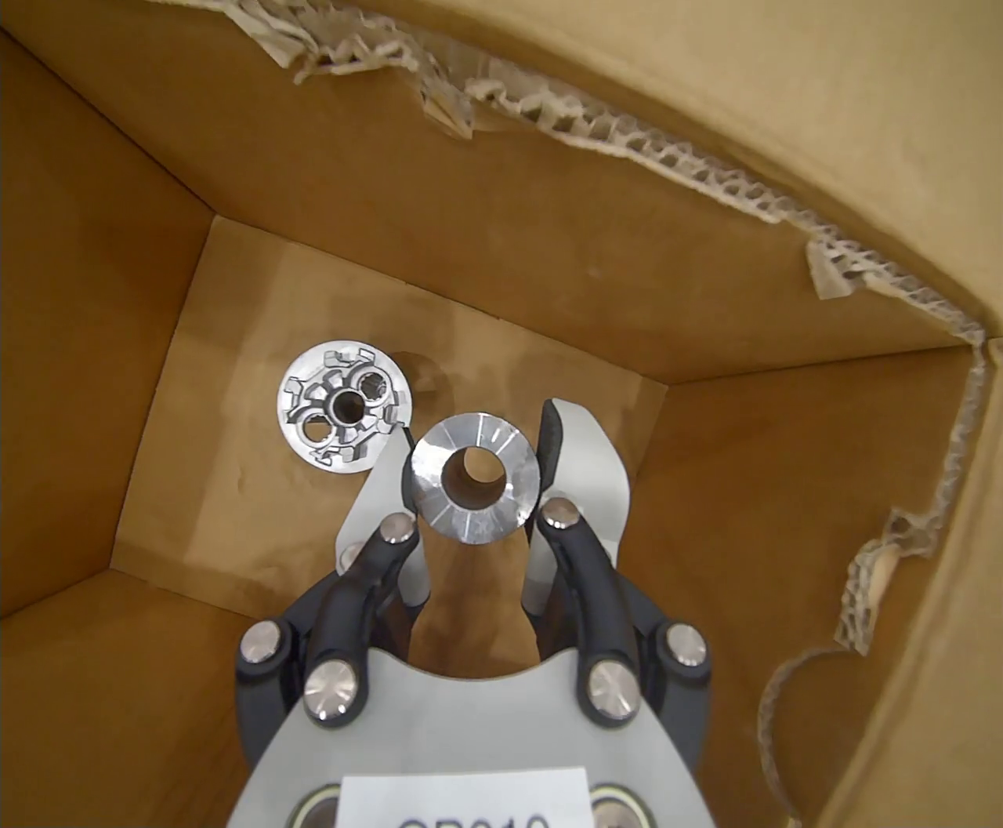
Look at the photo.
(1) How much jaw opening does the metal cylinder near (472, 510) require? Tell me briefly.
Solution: Around 1.4 in across.
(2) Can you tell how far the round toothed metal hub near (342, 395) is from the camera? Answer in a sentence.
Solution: The depth is 6.7 in.
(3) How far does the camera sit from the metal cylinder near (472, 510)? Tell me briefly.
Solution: About 4.0 in from the camera.
